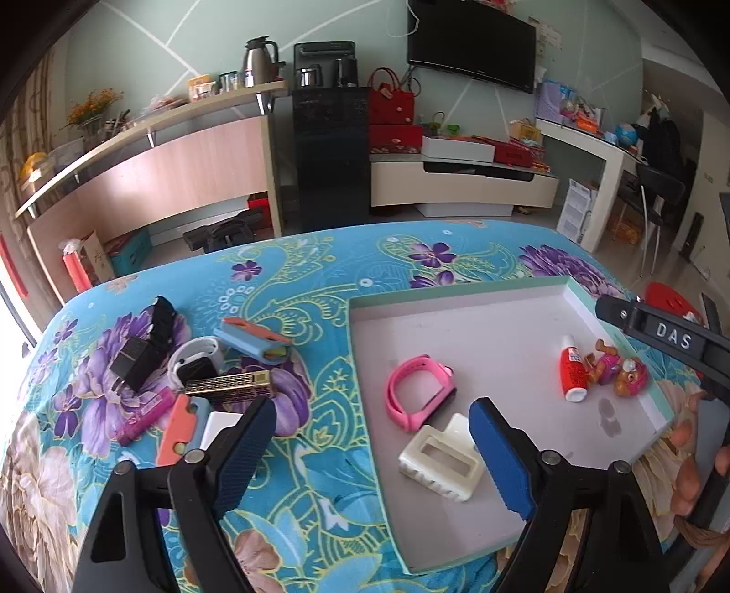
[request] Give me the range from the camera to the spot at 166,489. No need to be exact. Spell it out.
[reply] five centimetres
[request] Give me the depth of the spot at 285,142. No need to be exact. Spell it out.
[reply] one hundred eighteen centimetres
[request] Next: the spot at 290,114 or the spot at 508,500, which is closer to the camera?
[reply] the spot at 508,500
